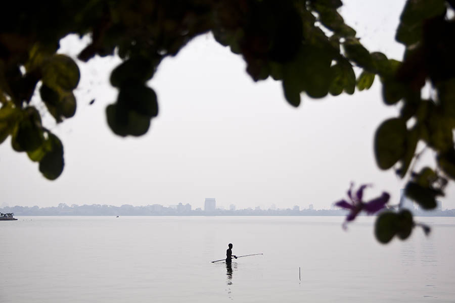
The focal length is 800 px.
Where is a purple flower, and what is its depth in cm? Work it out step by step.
Location: (360, 204)
Endpoints: (336, 205), (389, 198)
Size in the image = sqrt((389 - 336)**2 + (205 - 198)**2) = 53 px
Real size ~ 9.1 cm
Distance from the camera = focal length * real size / size in the image = 800 * 9.1 / 53 = 137.4 cm
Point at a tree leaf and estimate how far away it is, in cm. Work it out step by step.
Location: (390, 142)
Endpoints: (383, 169), (396, 118)
Size in the image = sqrt((396 - 383)**2 + (169 - 118)**2) = 53 px
Real size ~ 8.8 cm
Distance from the camera = focal length * real size / size in the image = 800 * 8.8 / 53 = 132.8 cm
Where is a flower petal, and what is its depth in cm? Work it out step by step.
Location: (376, 203)
Endpoints: (365, 210), (390, 195)
Size in the image = sqrt((390 - 365)**2 + (210 - 195)**2) = 29 px
Real size ~ 4.9 cm
Distance from the camera = focal length * real size / size in the image = 800 * 4.9 / 29 = 135.2 cm
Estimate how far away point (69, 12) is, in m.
1.389
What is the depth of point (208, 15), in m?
1.406
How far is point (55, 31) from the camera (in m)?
1.389
